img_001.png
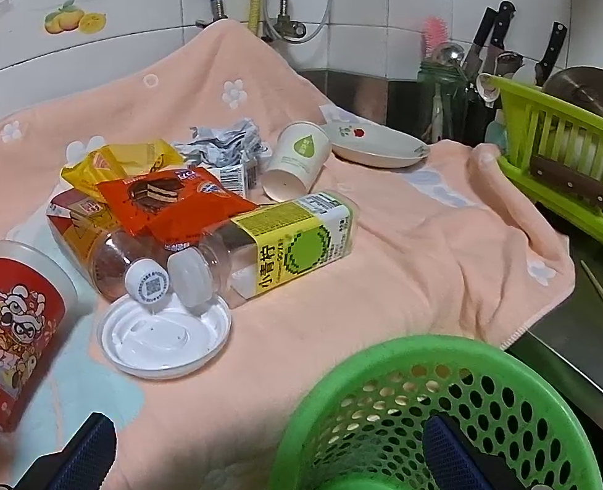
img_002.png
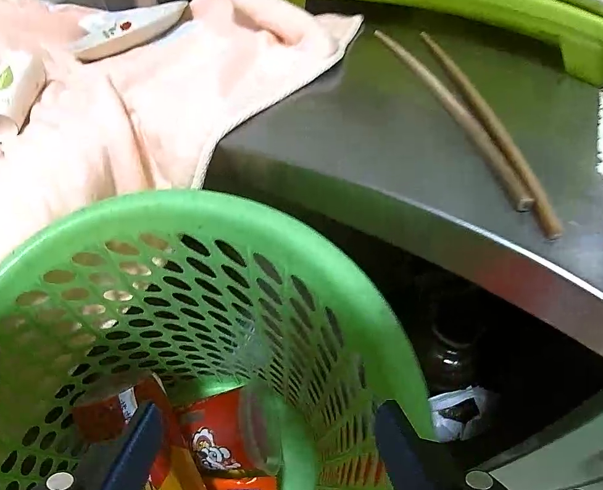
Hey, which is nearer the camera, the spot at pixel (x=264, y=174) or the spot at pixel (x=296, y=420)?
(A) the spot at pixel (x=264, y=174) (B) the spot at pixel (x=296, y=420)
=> (A)
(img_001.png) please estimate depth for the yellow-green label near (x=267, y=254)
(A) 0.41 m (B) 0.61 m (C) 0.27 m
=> (C)
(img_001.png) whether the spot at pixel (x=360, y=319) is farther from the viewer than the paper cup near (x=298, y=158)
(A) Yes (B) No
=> (B)
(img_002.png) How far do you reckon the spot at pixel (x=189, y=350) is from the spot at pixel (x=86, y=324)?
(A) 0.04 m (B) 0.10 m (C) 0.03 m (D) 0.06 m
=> (B)
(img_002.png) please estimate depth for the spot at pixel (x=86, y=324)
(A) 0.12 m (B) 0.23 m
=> (B)
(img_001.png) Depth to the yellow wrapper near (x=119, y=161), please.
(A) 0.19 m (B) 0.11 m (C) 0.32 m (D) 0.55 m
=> (C)
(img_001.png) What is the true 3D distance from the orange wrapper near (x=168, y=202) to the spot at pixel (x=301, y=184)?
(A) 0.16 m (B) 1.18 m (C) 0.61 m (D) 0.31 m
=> (A)
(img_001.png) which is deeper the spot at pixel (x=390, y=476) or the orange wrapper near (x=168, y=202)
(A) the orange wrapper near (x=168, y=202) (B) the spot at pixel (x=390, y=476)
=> (B)
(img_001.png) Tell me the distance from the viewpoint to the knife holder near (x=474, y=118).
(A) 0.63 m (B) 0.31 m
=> (A)
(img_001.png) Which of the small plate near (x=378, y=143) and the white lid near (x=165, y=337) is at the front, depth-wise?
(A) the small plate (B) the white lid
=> (B)
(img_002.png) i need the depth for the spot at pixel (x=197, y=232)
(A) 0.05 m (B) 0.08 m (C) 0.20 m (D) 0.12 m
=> (C)
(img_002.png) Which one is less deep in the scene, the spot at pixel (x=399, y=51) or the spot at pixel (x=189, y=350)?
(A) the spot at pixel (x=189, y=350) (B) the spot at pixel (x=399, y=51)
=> (B)
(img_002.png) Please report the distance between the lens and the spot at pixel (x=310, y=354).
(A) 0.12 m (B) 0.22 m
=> (B)
